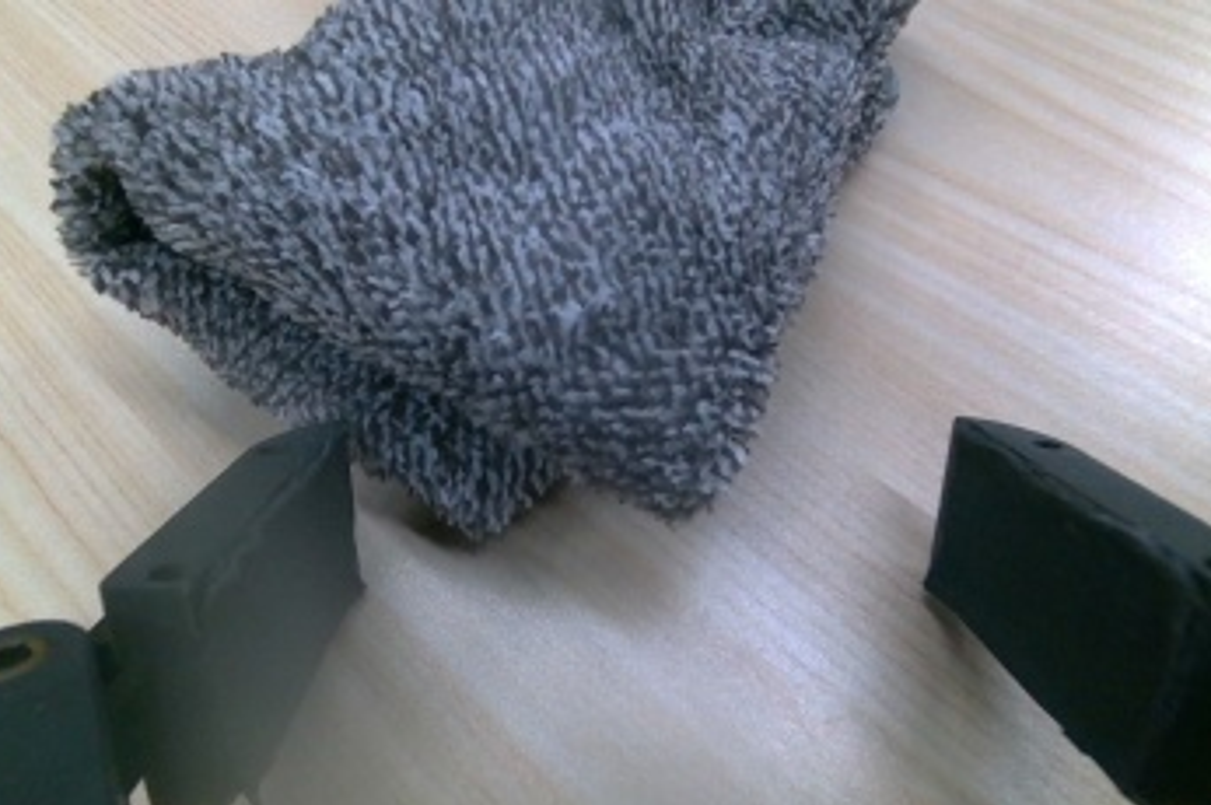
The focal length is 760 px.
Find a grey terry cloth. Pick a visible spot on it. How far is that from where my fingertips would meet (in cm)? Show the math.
Where the fingertips would meet: pixel (636, 463), depth ≈ 11.2 cm
Grey terry cloth: pixel (460, 215), depth ≈ 8.2 cm
Ahead = object depth − fingertip depth = 8.2 − 11.2 = -3.0 cm
Right of the fingertips ≈ -2.1 cm
Down from the fingertips ≈ -2.9 cm
Straight-line distance = √(ahead² + right² + down²) = √((-3.0)² + (-2.1)² + (-2.9)²) = 4.7 cm
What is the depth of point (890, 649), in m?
0.098
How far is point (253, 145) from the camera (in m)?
0.082
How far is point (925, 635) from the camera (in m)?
0.099
